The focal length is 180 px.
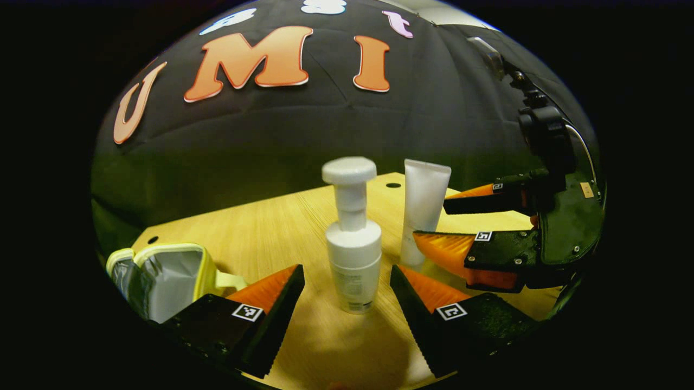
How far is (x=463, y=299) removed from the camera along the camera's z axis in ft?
0.24

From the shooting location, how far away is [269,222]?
0.42 m

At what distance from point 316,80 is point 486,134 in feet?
2.20

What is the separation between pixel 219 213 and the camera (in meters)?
0.48

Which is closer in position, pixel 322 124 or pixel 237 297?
pixel 237 297

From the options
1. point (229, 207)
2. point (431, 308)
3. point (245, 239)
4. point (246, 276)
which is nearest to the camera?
point (431, 308)

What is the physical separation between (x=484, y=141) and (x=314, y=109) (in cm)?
65.8

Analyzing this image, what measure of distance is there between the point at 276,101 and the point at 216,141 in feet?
0.74

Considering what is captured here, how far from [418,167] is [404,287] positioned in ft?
0.44

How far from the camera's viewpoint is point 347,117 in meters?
0.54

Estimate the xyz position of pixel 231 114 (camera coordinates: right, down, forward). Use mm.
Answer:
(-332, -277, 365)

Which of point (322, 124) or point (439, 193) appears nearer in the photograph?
point (439, 193)

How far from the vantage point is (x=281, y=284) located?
108mm

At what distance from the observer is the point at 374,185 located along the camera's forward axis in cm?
61.9

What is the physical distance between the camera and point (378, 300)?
202 millimetres

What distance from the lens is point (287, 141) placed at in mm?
498

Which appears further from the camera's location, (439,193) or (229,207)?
(229,207)

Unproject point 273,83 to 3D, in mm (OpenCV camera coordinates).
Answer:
(-216, -390, 372)

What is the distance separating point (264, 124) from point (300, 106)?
127mm

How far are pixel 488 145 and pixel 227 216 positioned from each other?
999 mm

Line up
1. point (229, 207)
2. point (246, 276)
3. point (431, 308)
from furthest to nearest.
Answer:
point (229, 207) → point (246, 276) → point (431, 308)

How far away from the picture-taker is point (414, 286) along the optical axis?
0.10m

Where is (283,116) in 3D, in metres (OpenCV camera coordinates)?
(-0.192, -0.286, 0.450)
